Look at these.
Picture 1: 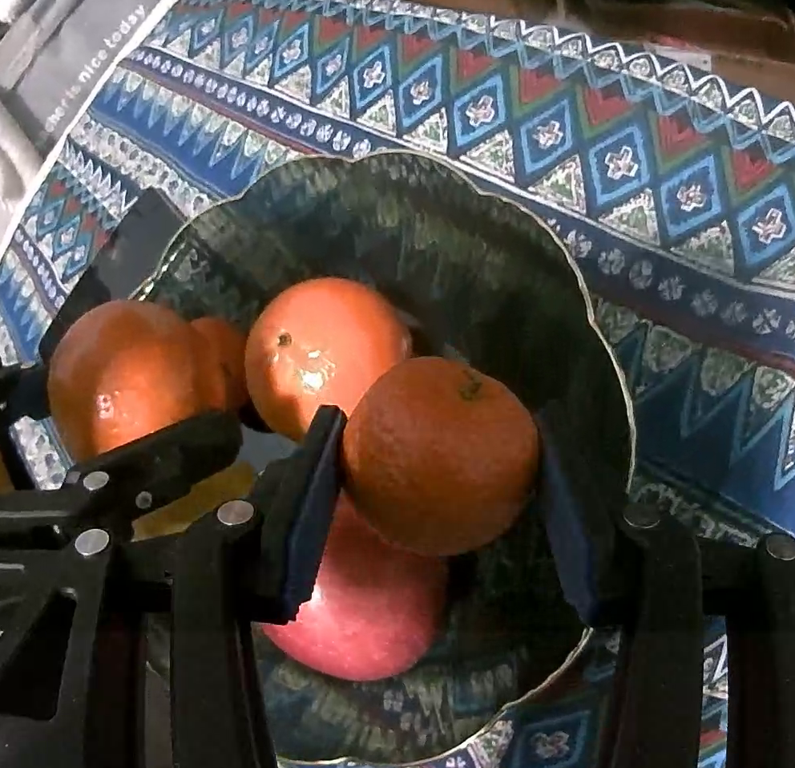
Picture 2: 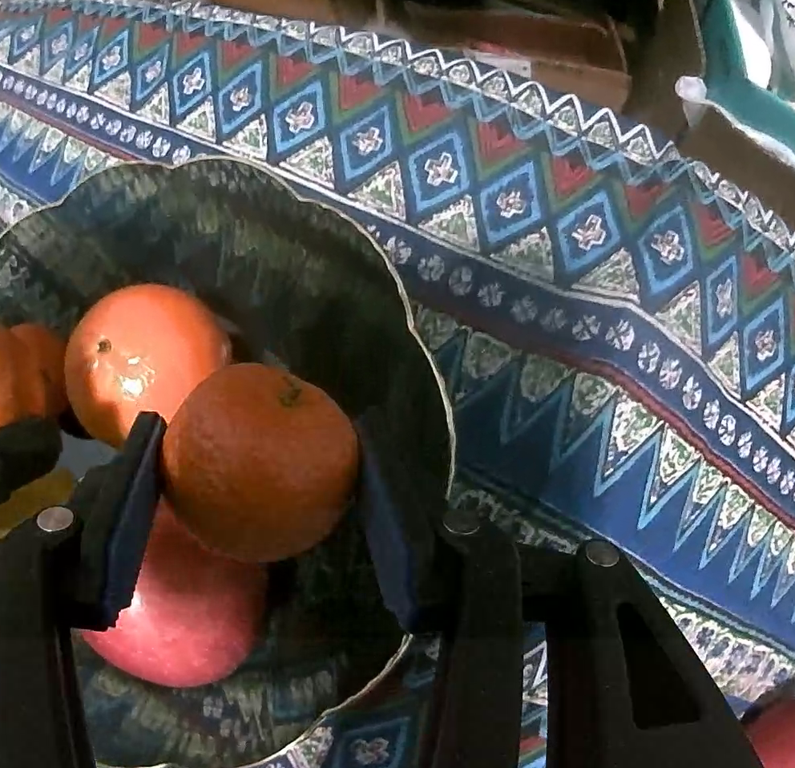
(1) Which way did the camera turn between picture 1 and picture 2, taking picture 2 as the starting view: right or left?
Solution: left
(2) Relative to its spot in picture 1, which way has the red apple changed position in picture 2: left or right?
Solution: left
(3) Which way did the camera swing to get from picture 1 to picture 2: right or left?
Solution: right
